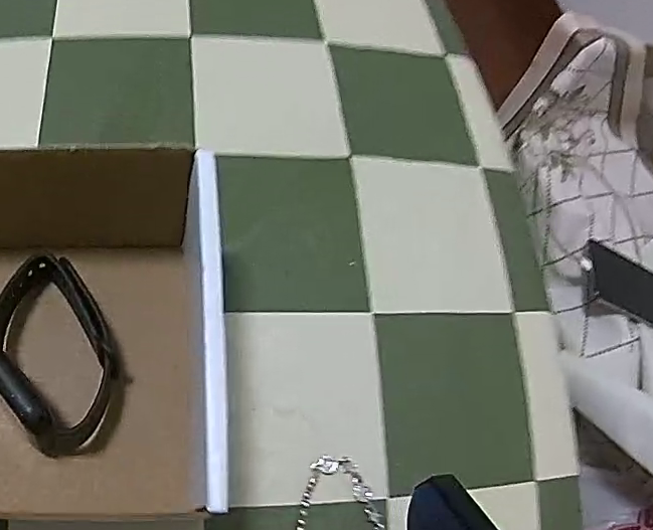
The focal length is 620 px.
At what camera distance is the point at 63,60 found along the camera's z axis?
0.288 meters

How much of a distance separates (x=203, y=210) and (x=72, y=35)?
17.7cm

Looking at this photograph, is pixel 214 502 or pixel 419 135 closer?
pixel 214 502

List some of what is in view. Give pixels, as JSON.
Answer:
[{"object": "black fitness band", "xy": [55, 369]}]

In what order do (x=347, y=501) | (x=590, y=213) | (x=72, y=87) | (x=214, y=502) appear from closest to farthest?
1. (x=214, y=502)
2. (x=347, y=501)
3. (x=72, y=87)
4. (x=590, y=213)

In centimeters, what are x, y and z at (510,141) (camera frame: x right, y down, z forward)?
(21.9, -14.1, 69.2)

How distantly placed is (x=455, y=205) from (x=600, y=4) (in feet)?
2.846

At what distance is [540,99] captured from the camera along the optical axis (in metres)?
0.656

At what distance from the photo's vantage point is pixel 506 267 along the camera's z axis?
301 millimetres

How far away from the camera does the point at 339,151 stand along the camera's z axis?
303 millimetres

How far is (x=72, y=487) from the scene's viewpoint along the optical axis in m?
0.208

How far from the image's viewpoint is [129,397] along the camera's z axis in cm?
22.7

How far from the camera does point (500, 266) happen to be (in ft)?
0.987

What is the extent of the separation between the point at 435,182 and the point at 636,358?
16.59 inches

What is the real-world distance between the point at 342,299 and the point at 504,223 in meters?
0.102

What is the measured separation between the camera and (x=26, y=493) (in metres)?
0.202

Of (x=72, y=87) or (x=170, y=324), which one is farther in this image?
(x=72, y=87)

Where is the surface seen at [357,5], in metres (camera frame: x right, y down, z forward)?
(0.026, -0.156, 0.357)
